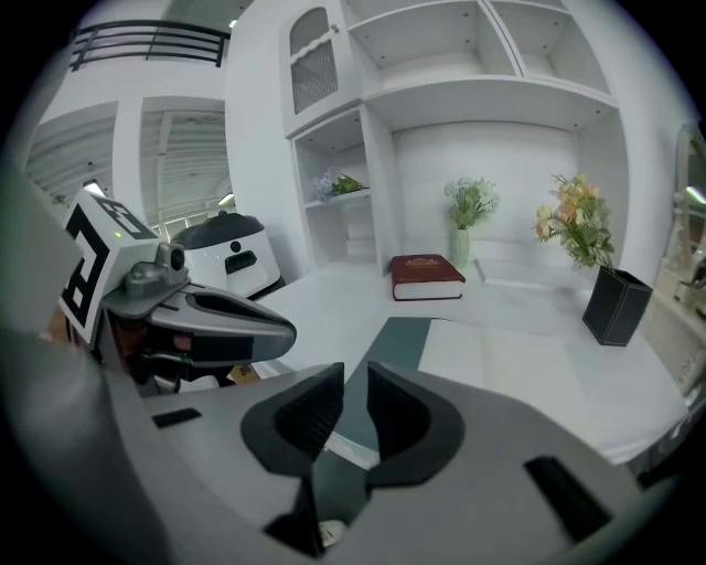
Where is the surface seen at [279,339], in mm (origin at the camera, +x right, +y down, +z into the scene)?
(-58, 43, 115)

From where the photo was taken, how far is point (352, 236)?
77.8cm

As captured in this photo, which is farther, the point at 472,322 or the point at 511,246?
the point at 511,246

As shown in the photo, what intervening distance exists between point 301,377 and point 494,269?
580 mm

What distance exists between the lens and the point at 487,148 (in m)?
0.385

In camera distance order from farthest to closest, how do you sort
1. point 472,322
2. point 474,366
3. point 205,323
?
1. point 472,322
2. point 474,366
3. point 205,323

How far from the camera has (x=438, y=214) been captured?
0.567 metres

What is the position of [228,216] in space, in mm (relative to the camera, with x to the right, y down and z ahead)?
(-610, -314, 651)

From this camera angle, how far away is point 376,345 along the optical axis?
260 millimetres

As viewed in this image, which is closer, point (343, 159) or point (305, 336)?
point (305, 336)

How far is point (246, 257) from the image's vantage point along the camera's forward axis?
2.404 ft

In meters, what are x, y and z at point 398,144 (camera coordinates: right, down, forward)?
(0.159, -0.528, 0.518)

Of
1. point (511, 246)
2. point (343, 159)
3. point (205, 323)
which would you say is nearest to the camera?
point (205, 323)

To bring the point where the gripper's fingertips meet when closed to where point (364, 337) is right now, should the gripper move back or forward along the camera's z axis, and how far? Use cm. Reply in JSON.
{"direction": "forward", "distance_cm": 17.7}

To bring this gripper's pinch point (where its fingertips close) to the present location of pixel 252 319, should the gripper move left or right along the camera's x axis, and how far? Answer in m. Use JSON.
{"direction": "left", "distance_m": 0.071}

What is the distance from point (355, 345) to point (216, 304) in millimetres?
209

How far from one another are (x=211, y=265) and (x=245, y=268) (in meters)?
0.169

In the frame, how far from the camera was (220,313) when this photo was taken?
9.7cm

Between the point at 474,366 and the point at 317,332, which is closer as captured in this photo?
the point at 474,366

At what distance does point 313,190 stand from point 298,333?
20.51 inches

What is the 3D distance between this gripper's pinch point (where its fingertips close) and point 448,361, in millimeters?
180

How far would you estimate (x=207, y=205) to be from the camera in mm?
3252

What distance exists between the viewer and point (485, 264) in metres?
0.476

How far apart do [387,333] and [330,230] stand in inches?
21.01

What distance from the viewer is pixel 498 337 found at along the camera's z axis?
0.217 metres

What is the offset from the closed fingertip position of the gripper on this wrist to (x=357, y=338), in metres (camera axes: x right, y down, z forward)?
(0.009, 0.045, 0.178)

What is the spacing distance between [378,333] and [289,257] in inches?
38.38
